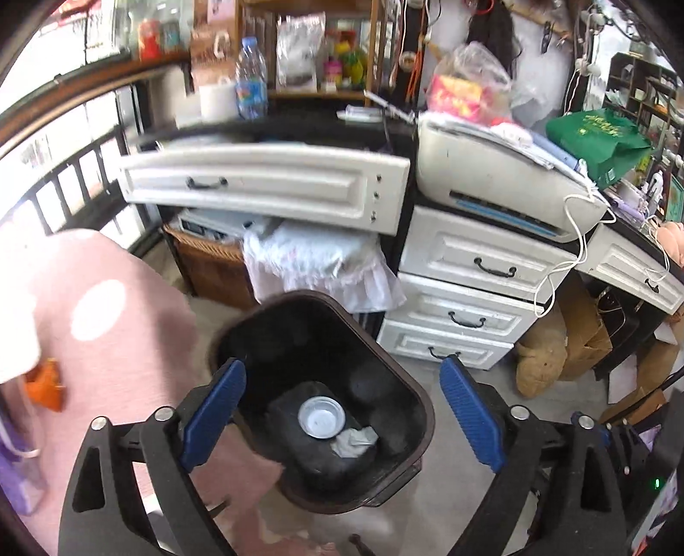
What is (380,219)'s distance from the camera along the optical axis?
455mm

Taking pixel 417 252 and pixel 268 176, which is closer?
pixel 268 176

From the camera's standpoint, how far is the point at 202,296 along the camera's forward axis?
101.8 cm

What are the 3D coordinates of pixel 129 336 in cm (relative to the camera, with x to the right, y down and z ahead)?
(-15.5, 4.1, 14.5)

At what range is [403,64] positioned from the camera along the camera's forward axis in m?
0.532

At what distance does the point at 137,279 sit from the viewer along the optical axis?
7.24 inches

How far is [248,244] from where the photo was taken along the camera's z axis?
25.53 inches

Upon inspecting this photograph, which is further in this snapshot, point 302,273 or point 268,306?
point 302,273

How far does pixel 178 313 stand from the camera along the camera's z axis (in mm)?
206

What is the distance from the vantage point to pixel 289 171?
43.5cm

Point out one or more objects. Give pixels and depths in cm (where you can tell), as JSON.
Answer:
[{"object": "green bag", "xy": [597, 139]}, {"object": "bin", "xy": [411, 402], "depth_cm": 30.6}, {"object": "pink blanket", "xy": [118, 325], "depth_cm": 15.0}, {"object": "water bottle", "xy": [250, 78]}]

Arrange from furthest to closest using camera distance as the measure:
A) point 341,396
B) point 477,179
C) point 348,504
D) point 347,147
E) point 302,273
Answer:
point 302,273, point 341,396, point 347,147, point 477,179, point 348,504

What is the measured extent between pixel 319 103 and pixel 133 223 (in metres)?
1.289

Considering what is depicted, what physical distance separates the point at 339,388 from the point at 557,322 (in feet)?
2.752

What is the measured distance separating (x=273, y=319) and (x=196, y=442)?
34.6cm

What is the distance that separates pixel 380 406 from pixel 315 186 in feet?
1.263

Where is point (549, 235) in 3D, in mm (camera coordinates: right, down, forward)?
(424, -90, 416)

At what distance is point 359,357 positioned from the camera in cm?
37.9
